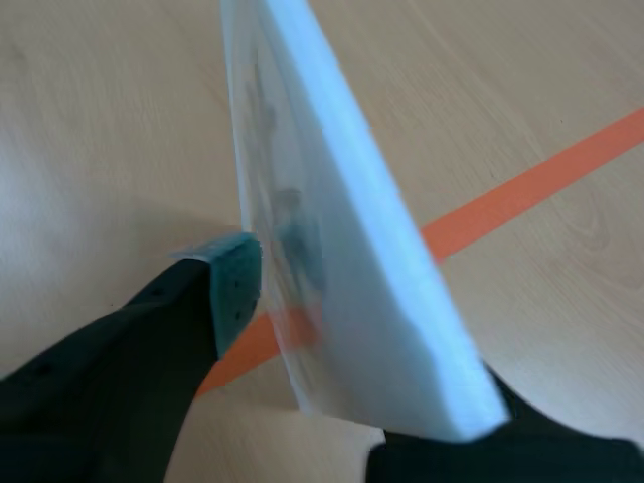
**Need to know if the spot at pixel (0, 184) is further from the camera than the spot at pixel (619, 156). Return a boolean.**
false

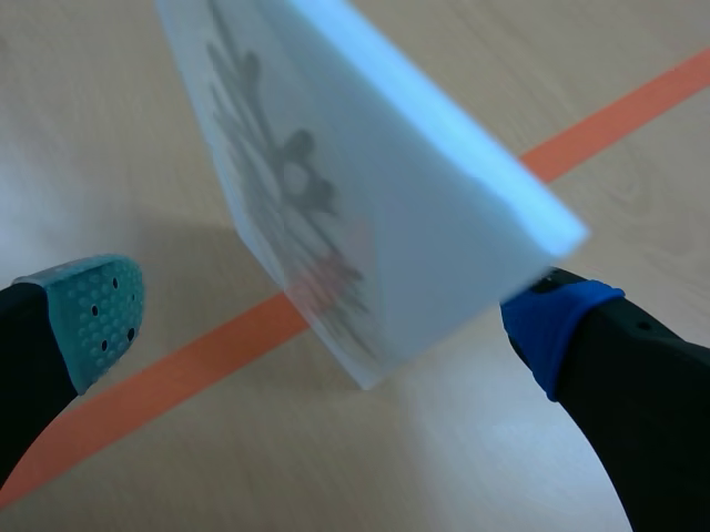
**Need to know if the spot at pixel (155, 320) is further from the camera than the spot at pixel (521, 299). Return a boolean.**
true

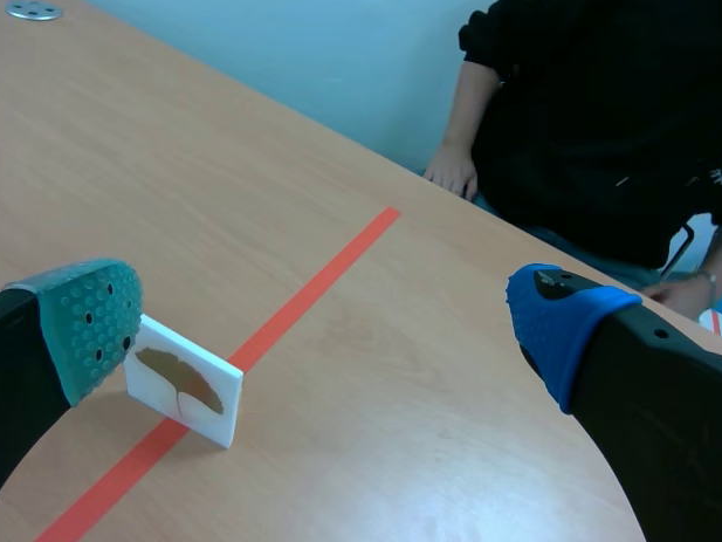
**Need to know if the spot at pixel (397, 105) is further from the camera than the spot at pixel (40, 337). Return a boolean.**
true

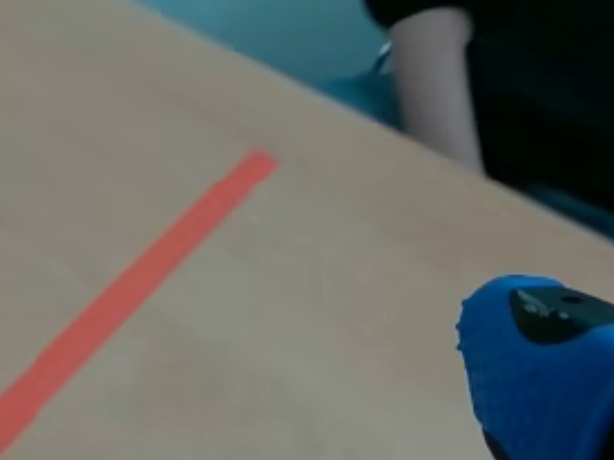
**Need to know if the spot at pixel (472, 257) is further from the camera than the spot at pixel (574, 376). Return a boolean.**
true

